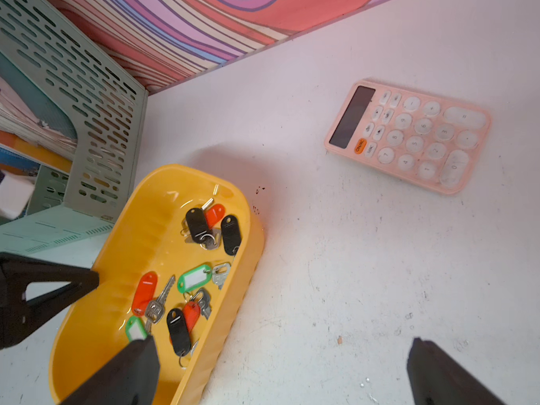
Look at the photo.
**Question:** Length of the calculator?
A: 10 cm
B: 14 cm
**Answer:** B

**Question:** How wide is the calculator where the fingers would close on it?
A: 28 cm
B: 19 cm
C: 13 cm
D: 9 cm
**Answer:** D

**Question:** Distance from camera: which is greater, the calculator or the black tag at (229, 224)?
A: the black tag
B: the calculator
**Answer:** A

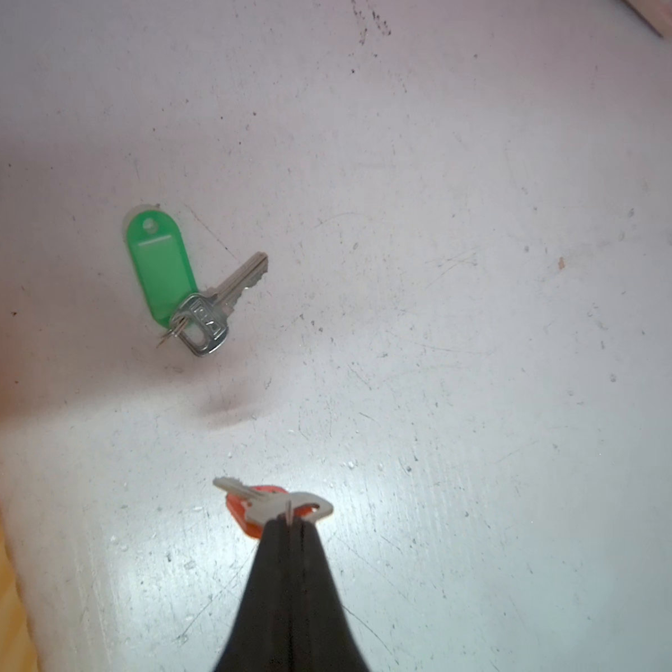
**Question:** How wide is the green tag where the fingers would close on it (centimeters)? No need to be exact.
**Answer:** 2 cm

